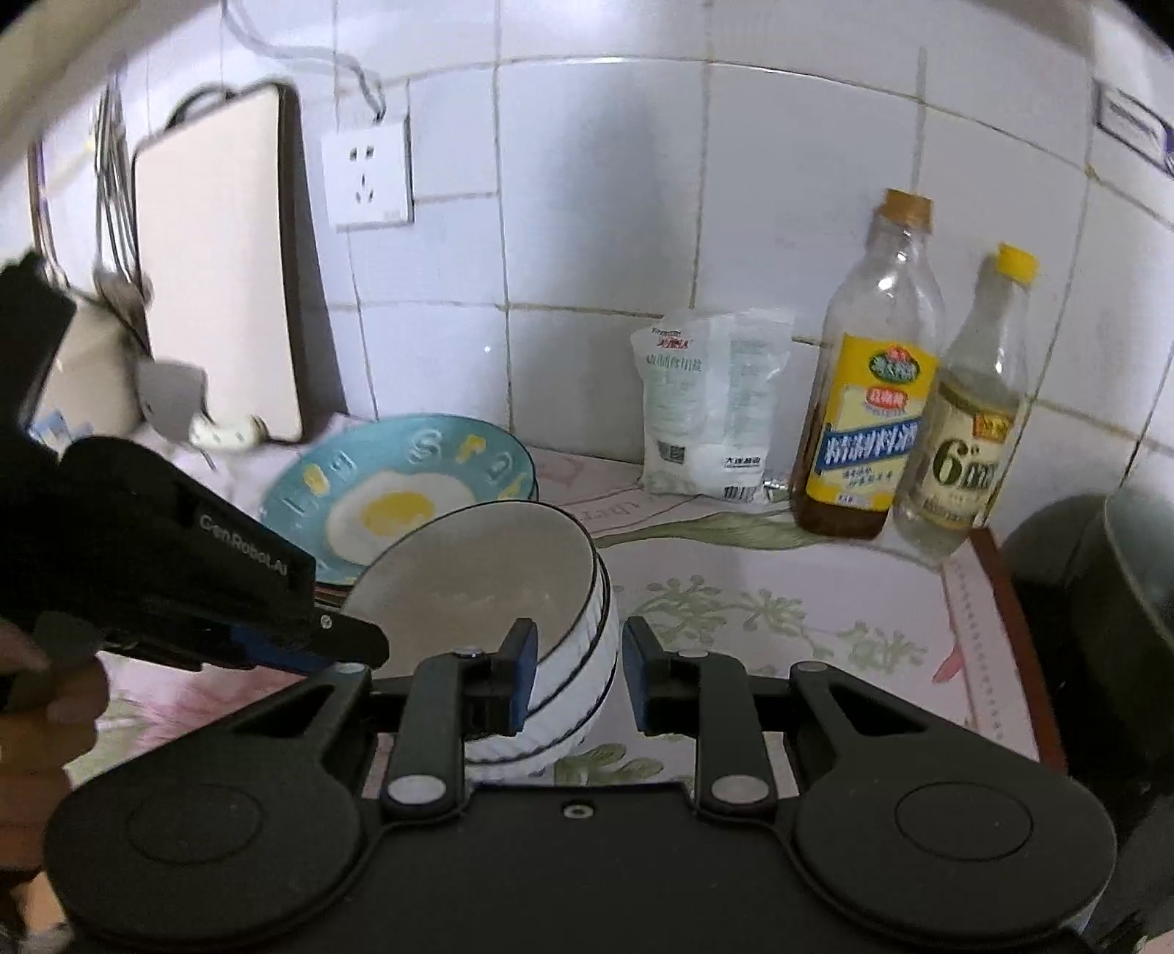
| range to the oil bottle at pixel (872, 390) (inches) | 12.6 |
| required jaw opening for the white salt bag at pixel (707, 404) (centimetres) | 10.1 |
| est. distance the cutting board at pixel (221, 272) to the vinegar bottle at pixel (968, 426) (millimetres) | 672 |
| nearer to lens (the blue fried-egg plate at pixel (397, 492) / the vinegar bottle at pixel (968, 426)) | vinegar bottle |
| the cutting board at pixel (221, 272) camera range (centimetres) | 42.5 |
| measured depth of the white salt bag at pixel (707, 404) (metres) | 0.385 |
